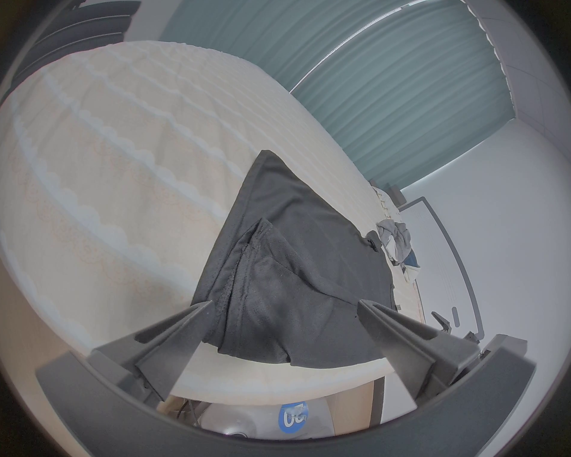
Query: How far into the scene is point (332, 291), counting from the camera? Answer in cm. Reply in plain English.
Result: The camera is 21.2 centimetres from point (332, 291).
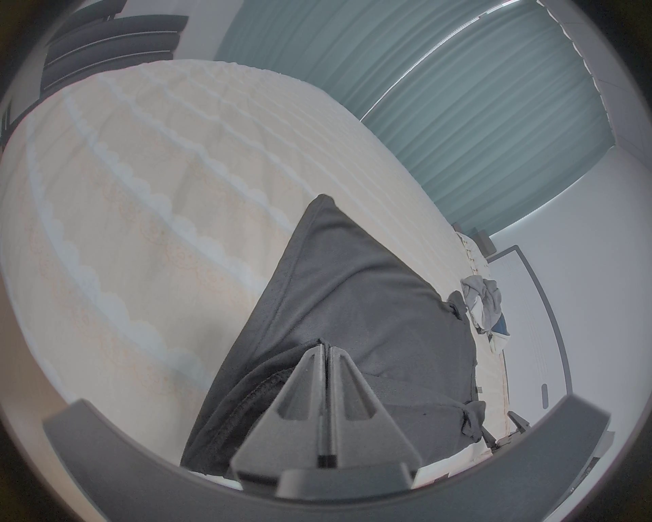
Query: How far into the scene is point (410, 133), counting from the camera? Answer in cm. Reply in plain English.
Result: The camera is 118.0 centimetres from point (410, 133).
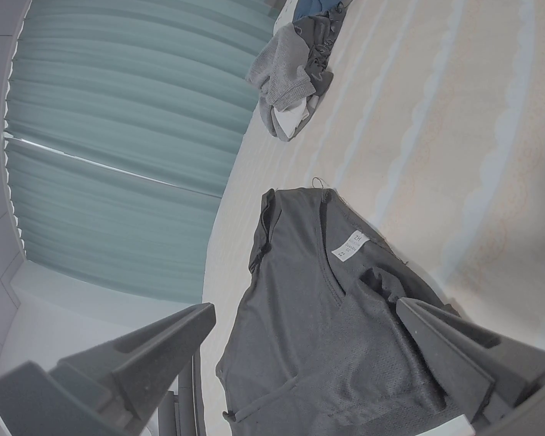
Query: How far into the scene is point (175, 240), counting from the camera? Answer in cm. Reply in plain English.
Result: The camera is 209.3 centimetres from point (175, 240).
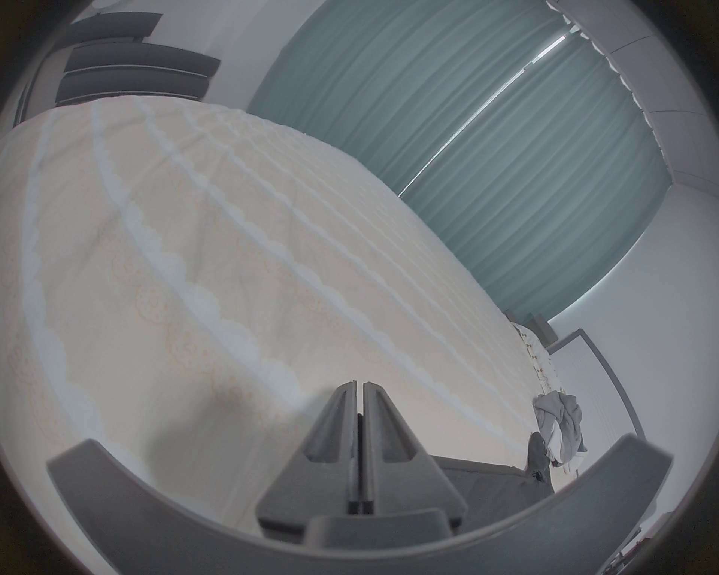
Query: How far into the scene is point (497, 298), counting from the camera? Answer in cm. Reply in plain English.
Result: The camera is 146.8 centimetres from point (497, 298).
